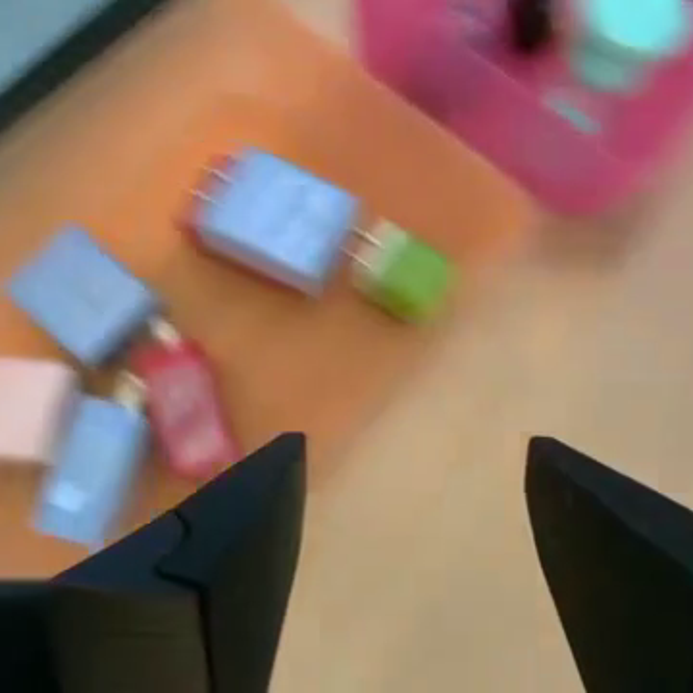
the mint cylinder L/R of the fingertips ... Right.
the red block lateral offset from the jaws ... 82 mm to the left.
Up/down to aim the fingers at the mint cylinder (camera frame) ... Up.
